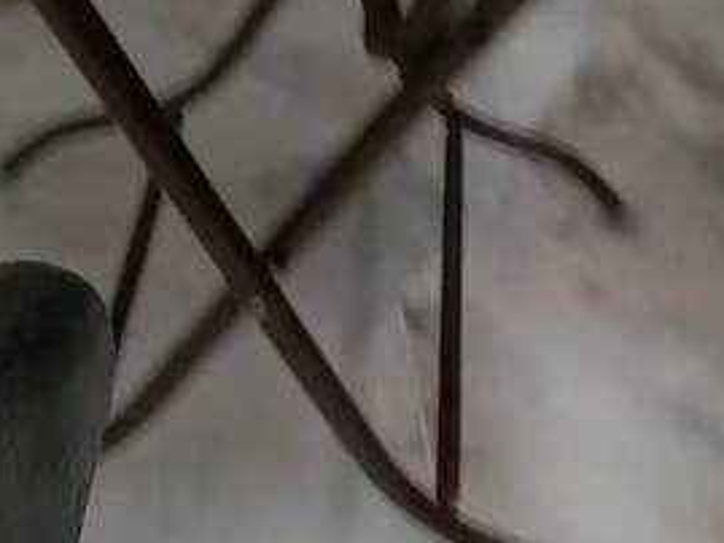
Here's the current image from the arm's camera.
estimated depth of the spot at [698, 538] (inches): 35
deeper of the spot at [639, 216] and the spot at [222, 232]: spot at [639, 216]
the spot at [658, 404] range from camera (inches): 38
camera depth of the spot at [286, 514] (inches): 34
